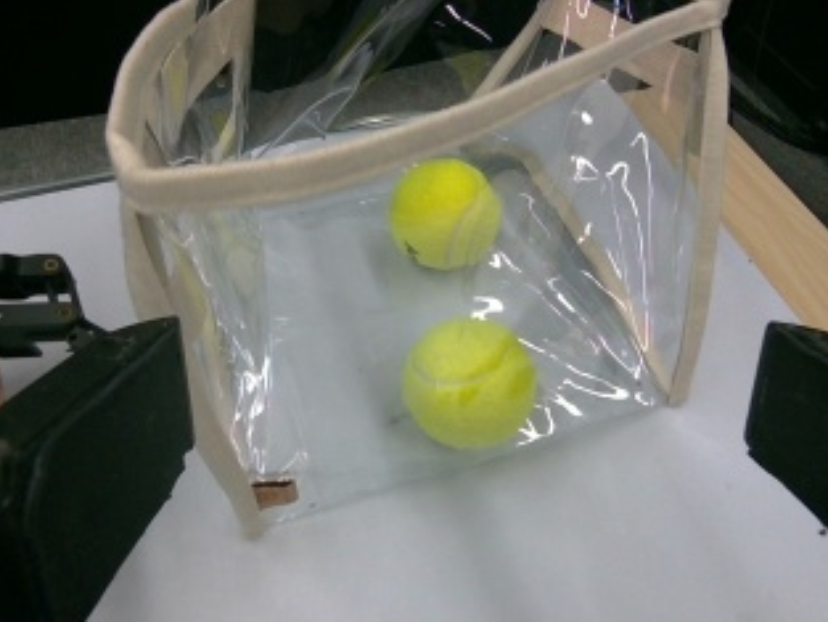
<question>What's the range from the camera to the tennis ball near <469, 377>? (Unit: cm)</question>
<answer>26.8</answer>
<question>Could a parallel gripper set to 4cm close around the tennis ball near <469, 377>? Write 1 for yes and 0 for no.</question>
<answer>0</answer>
<question>Need depth of the bag near <578, 112> from the camera. (Unit: cm)</question>
<answer>45.8</answer>
